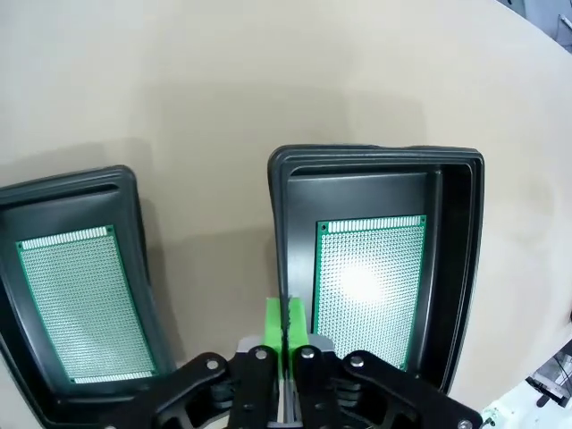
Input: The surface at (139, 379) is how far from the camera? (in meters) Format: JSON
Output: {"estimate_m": 0.209}
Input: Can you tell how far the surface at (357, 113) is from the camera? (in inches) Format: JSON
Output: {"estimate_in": 8.9}
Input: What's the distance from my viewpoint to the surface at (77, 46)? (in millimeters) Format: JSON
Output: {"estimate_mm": 158}
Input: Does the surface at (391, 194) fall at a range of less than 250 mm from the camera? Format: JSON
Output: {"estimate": true}
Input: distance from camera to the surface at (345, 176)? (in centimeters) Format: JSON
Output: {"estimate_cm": 15.8}
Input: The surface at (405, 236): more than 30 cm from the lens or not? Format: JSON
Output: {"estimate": false}
